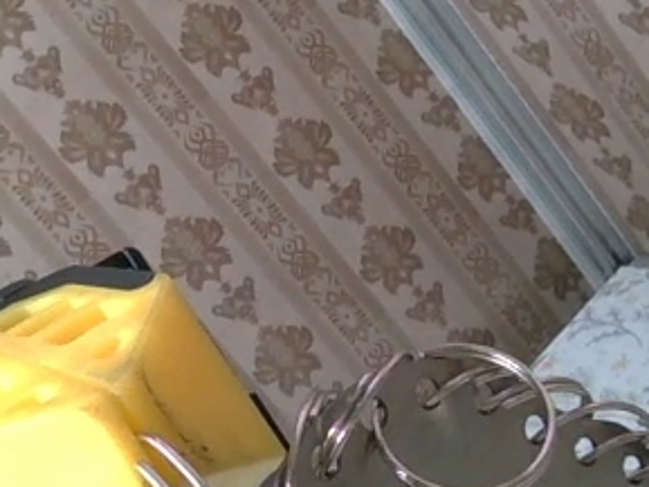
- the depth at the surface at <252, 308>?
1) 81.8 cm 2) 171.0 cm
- 1) 81.8 cm
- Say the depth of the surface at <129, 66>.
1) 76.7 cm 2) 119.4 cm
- 1) 76.7 cm
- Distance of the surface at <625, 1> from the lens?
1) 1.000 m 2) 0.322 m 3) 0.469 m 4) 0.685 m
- 4) 0.685 m
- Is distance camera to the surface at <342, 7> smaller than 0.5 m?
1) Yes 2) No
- 2) No
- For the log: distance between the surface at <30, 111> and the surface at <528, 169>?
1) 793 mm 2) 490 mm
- 2) 490 mm
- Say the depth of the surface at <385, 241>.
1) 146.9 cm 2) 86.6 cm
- 2) 86.6 cm
